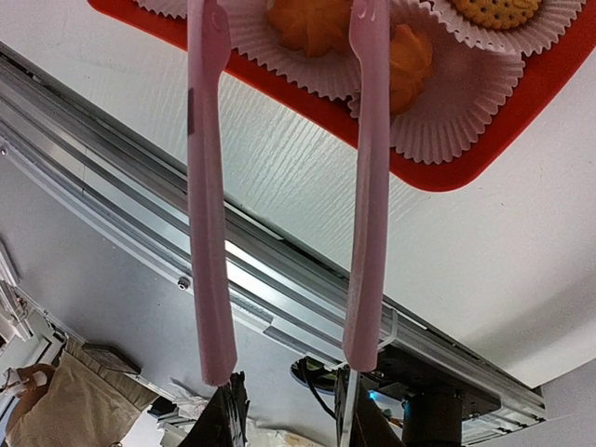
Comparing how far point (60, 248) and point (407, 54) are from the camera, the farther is point (60, 248).
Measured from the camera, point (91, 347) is 19.9 inches away.
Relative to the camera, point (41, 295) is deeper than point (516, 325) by 9.4 inches.
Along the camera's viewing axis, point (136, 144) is 8.4 inches out.
